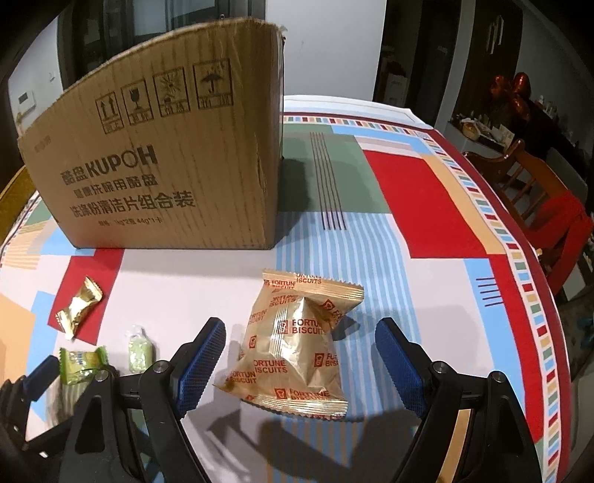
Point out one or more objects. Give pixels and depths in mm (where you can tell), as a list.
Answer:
- green packet (82, 364)
- colourful patterned cloth (427, 208): 216 mm

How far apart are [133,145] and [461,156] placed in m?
0.467

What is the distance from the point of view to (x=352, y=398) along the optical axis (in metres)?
0.113

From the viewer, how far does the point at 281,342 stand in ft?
0.330

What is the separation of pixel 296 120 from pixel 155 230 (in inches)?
12.15

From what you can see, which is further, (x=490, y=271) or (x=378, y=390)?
(x=490, y=271)

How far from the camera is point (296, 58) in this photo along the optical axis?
2.780ft

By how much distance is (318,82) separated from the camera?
95.9cm

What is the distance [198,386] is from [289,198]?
17.7 centimetres

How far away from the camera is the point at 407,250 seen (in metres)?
0.180

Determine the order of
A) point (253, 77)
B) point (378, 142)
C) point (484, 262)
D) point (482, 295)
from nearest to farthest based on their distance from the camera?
point (253, 77) → point (482, 295) → point (484, 262) → point (378, 142)

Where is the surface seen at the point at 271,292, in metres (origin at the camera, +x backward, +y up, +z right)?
(-0.129, -0.021, -0.016)

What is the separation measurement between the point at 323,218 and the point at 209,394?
6.37 inches

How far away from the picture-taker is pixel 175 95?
2.93 inches

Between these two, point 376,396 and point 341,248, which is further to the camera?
point 341,248

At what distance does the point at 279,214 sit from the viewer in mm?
200

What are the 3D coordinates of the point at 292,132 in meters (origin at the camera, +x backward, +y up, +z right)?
(-0.313, 0.189, -0.012)

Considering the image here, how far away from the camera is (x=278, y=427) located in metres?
0.102
